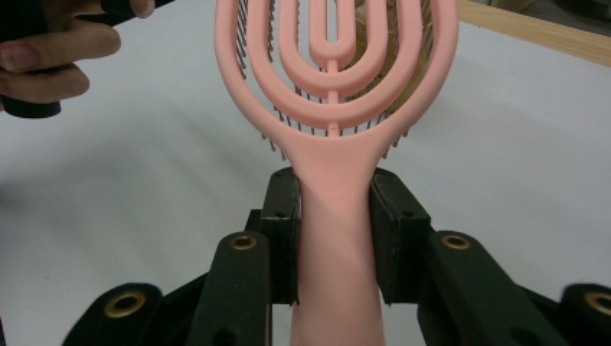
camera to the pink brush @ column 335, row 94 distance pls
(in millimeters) 95 mm
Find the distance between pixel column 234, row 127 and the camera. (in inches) 11.6 in
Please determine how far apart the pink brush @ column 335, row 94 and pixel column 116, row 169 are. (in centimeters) 25.4 cm
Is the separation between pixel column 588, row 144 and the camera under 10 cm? nope
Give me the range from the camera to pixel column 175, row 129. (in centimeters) 30.2 cm
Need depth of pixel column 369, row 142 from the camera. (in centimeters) 9.4 cm
